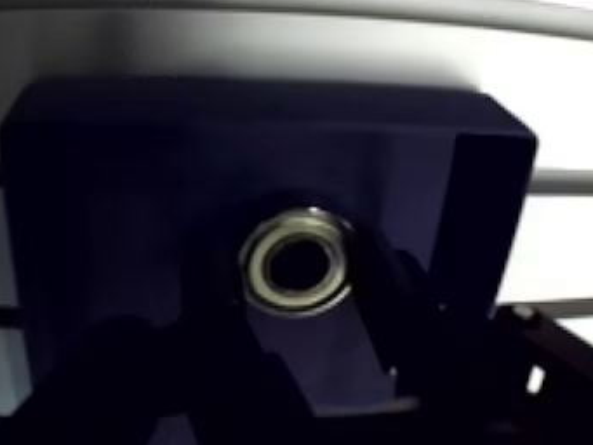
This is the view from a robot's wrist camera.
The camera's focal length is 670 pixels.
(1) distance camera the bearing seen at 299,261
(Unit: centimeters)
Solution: About 18.1cm
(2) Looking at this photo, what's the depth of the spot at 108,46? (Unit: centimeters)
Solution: About 15.7cm
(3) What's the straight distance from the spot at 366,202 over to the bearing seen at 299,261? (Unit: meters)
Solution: About 0.024m
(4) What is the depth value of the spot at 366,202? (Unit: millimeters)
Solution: About 184mm
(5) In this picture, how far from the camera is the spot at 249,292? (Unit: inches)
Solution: About 7.1in
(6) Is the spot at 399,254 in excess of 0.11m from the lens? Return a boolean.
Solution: True
